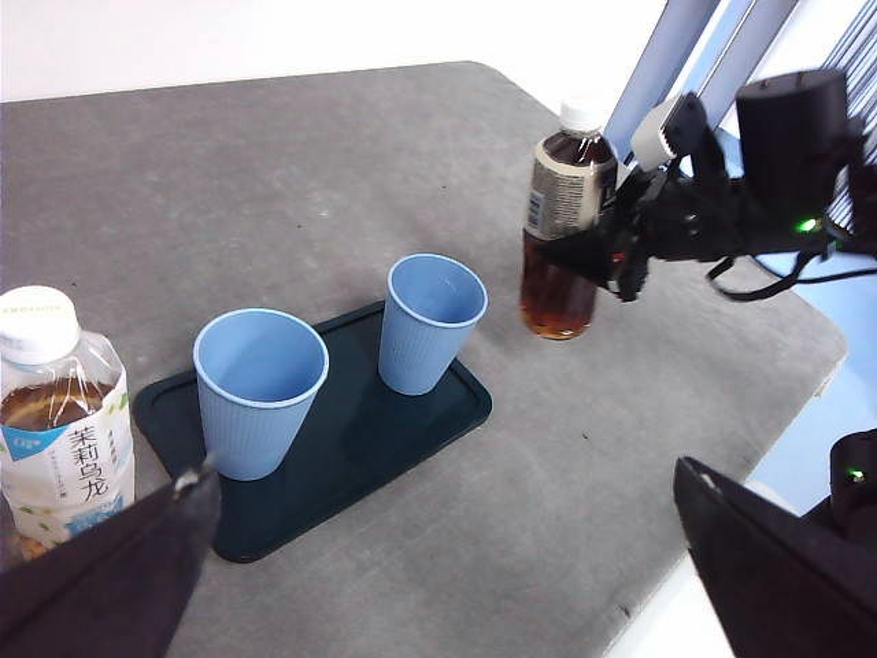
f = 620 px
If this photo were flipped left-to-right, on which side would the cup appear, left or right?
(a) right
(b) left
(a) right
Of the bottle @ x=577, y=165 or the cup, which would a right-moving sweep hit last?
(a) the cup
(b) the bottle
(b) the bottle
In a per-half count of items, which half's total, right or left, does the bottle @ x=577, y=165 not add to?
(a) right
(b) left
(b) left
